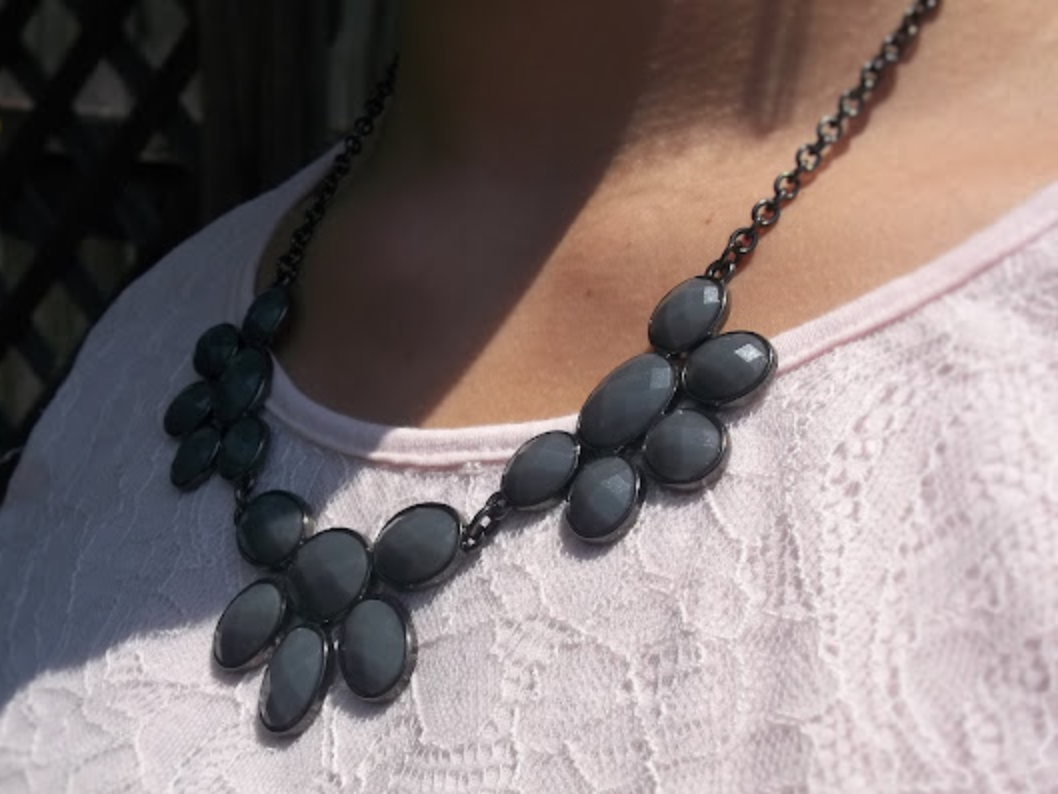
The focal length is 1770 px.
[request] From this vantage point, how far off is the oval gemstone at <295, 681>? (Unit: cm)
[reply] 29.4 cm
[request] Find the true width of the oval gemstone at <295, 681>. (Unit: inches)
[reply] 0.4 in
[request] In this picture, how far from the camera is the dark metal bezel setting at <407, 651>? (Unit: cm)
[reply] 28.8 cm
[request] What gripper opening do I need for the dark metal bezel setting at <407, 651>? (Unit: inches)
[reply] 0.5 in
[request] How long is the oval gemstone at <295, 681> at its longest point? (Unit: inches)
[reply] 0.7 in
